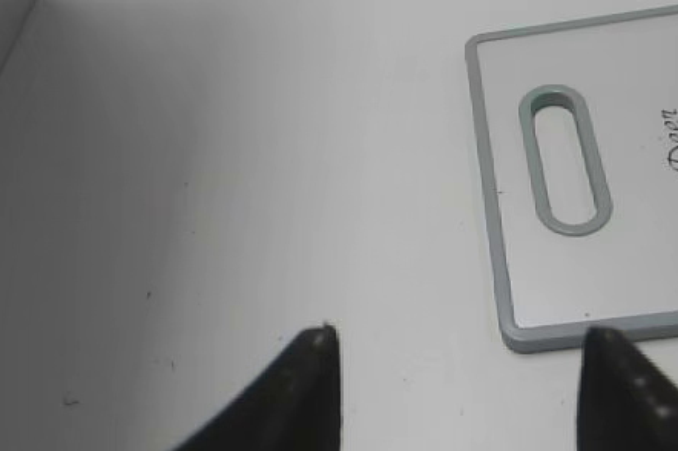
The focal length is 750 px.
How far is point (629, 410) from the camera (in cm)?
10.3
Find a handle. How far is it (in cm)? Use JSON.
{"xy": [554, 95], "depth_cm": 45.4}
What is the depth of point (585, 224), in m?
0.39
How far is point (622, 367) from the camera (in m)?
0.11
